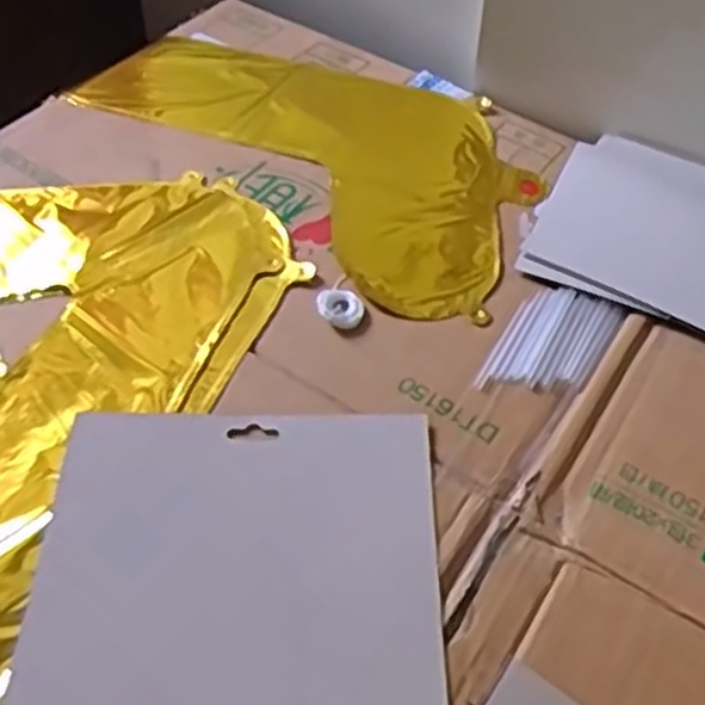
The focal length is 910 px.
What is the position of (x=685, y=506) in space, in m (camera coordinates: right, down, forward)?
(0.182, 0.082, 0.501)

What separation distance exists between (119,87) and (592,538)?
0.525 metres

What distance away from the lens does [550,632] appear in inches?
17.98

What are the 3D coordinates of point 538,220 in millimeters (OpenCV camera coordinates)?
(136, -97, 650)

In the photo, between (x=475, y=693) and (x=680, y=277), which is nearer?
(x=475, y=693)

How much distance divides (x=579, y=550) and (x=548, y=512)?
0.083ft

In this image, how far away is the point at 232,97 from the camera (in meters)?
0.753

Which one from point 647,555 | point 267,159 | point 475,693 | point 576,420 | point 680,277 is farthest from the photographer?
point 267,159

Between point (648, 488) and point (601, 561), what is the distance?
0.054 metres

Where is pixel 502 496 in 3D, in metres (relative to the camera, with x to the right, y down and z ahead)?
(0.082, 0.076, 0.504)

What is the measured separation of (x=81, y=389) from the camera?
21.34 inches

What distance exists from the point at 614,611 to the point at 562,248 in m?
0.262

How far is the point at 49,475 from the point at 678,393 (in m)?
0.363

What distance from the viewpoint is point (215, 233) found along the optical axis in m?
0.630

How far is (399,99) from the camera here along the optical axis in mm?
753

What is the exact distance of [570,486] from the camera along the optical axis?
0.509m

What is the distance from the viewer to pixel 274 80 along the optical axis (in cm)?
77.3

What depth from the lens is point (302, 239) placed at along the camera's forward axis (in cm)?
63.0

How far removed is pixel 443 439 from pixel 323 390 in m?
0.076

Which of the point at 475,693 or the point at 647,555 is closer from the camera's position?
the point at 475,693

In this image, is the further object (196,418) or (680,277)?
(680,277)

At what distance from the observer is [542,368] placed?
0.561m

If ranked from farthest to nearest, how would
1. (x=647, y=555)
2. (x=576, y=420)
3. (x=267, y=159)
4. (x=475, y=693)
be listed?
(x=267, y=159) > (x=576, y=420) > (x=647, y=555) > (x=475, y=693)
